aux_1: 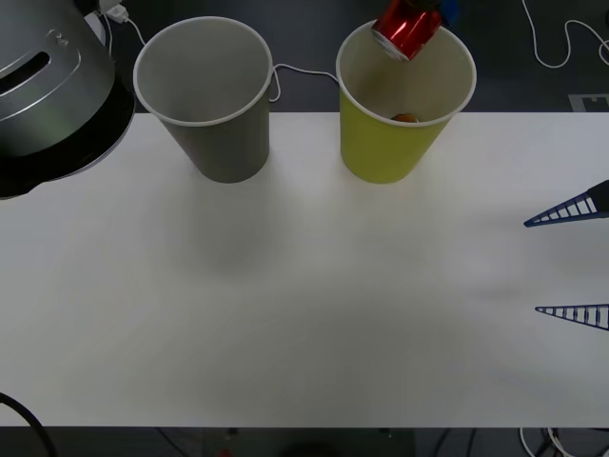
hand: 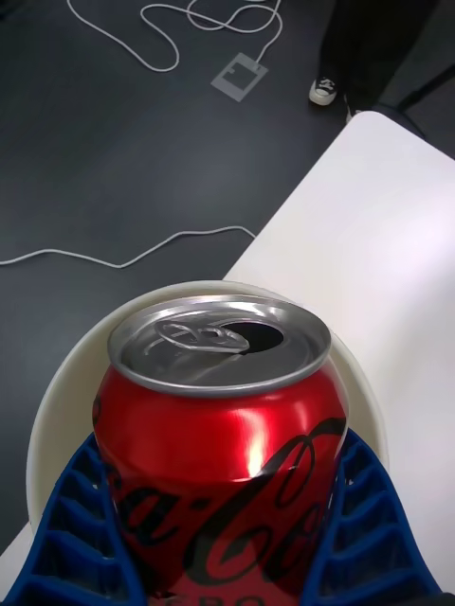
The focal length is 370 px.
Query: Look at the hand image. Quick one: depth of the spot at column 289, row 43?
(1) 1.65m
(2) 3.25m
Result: 1
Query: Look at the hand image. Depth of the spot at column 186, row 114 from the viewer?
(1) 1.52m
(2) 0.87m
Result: 1
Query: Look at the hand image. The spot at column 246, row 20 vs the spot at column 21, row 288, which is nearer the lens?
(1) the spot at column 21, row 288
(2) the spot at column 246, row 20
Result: 1
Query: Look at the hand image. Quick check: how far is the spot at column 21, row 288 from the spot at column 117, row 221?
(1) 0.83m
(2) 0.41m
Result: 2
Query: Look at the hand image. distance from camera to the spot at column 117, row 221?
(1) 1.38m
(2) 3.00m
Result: 1
